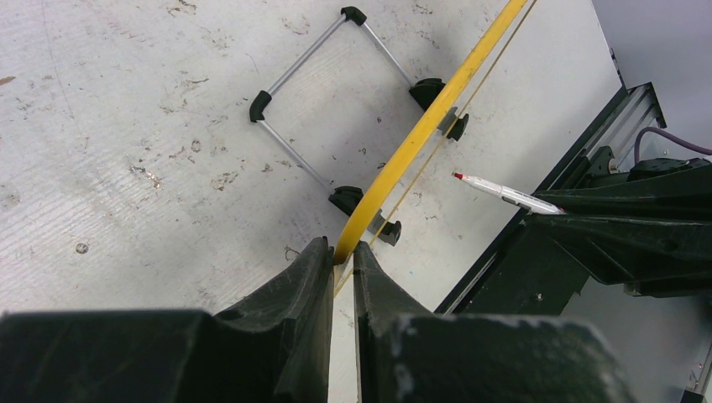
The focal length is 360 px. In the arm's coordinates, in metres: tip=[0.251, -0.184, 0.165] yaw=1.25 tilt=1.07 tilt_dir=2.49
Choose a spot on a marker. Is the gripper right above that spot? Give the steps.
Marker: at (512, 196)
Going straight down, the gripper lands at: (245, 243)
Offset right in the image ≈ 0.155 m
Offset up in the image ≈ 0.036 m
Image right, in the arm's axes = (cos(yaw), sin(yaw)) = (cos(1.25), sin(1.25)) = (0.315, 0.949)
Image up, in the arm's axes = (-sin(yaw), cos(yaw)) = (-0.949, 0.315)
Move = offset right × image right + offset up × image up = 0.155 × (0.315, 0.949) + 0.036 × (-0.949, 0.315) = (0.015, 0.158) m
Target = tip + move = (0.251, -0.184) + (0.015, 0.158) = (0.266, -0.026) m
Length of the move = √(0.015² + 0.158²) = 0.159 m
Lined up (within 0.02 m)? 0.159 ≥ 0.02, so no
